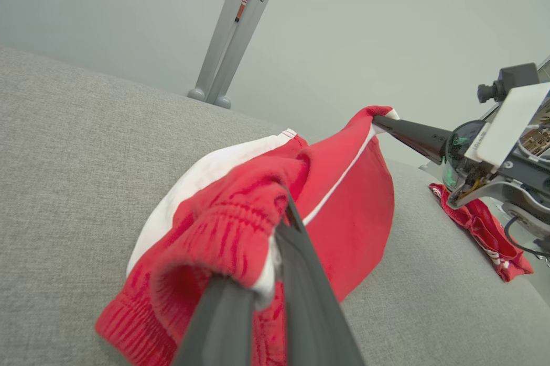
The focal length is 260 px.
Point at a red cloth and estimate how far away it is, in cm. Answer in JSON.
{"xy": [471, 216], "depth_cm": 43.0}
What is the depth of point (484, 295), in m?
0.322
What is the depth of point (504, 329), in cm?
29.6
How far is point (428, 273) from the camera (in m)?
0.288
